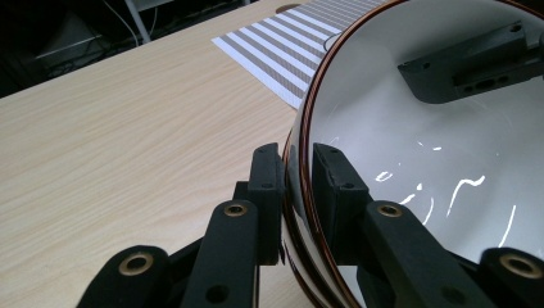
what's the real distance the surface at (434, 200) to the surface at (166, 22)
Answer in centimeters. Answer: 230.2
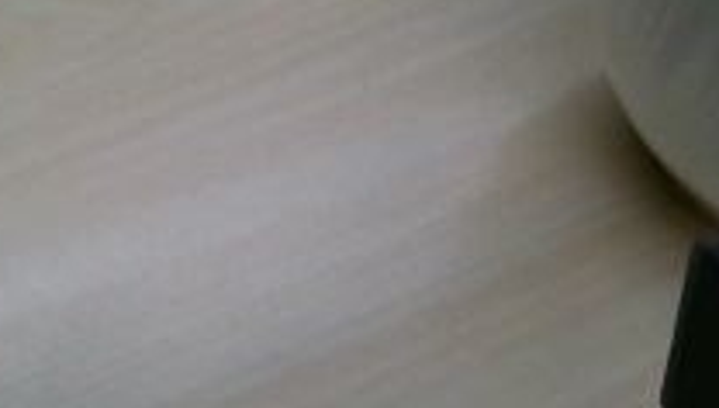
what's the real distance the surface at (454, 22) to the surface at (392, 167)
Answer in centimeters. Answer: 5.1
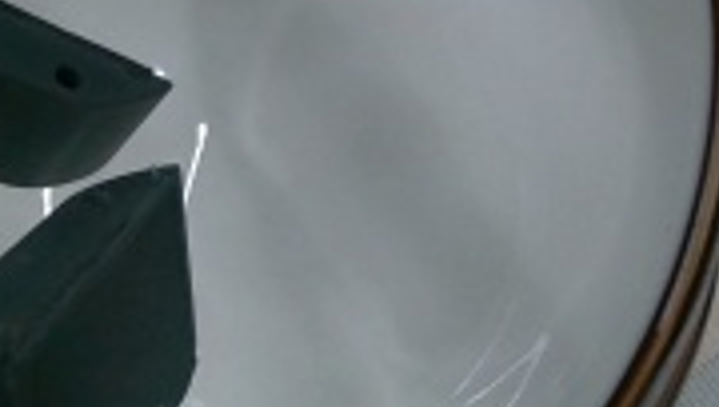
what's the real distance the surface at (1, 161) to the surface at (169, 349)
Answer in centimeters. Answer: 3.1
